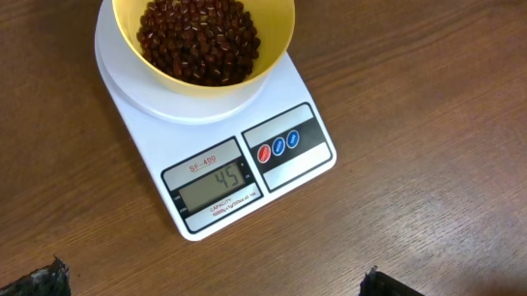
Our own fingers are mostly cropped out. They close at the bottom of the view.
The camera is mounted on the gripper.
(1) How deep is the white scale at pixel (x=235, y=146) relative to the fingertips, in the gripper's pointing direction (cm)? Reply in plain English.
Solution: About 17.0 cm, forward only.
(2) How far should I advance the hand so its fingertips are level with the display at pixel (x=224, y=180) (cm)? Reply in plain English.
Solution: About 15.6 cm, forward only.
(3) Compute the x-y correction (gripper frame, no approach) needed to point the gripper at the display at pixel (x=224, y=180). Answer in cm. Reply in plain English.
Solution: The in-plane displacement from the gripper axis to the display at pixel (x=224, y=180) amounts to 0.4 cm to the right and 4.4 cm down.
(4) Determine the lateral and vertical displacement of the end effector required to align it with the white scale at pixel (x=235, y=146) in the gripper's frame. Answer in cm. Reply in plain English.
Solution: The sideways and vertical offset from the gripper's axis to the white scale at pixel (x=235, y=146) is 1.3 cm to the right and 2.1 cm down.
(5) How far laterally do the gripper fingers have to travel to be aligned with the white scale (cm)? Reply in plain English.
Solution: 1.3 cm to the right.
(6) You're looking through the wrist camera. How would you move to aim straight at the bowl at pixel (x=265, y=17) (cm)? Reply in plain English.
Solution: Correction is 3.5 cm to the right and 7.5 cm up.
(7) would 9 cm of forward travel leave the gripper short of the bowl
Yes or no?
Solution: yes
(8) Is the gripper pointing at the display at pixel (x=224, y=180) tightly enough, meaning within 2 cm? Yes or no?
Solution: no
